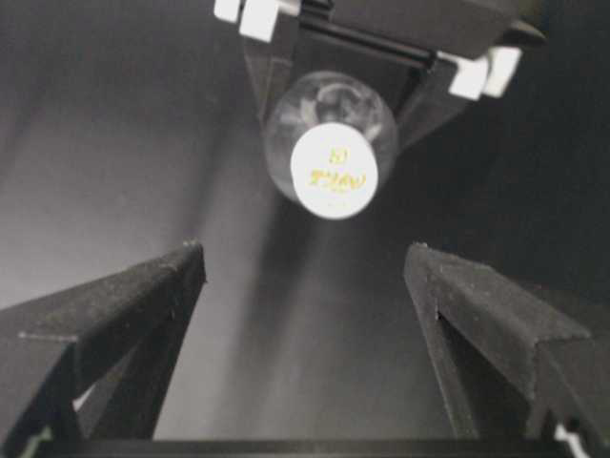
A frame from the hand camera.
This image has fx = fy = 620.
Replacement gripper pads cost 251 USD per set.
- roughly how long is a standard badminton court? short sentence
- A standard badminton court is 13.4 metres long.
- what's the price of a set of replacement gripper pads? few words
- 251 USD per set
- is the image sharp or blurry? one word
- Blurry
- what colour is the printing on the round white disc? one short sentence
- The printing is yellow.
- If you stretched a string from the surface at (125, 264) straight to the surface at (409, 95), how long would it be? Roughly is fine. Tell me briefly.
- Around 24 cm.
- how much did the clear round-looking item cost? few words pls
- Can't tell from the photo
